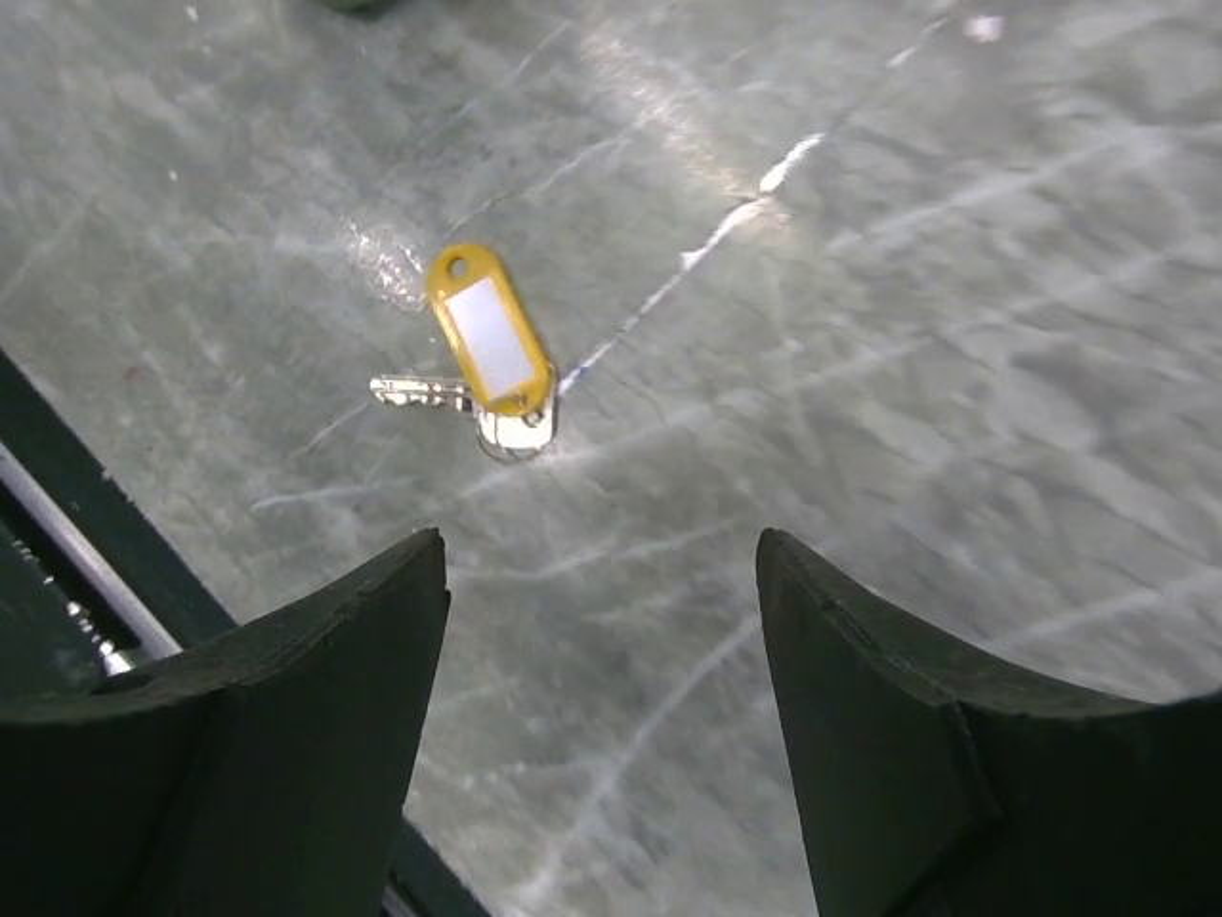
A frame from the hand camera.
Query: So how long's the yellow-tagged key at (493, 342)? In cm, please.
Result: 4.9 centimetres
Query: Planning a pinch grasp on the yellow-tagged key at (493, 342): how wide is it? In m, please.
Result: 0.022 metres
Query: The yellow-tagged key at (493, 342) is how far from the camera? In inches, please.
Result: 7.8 inches
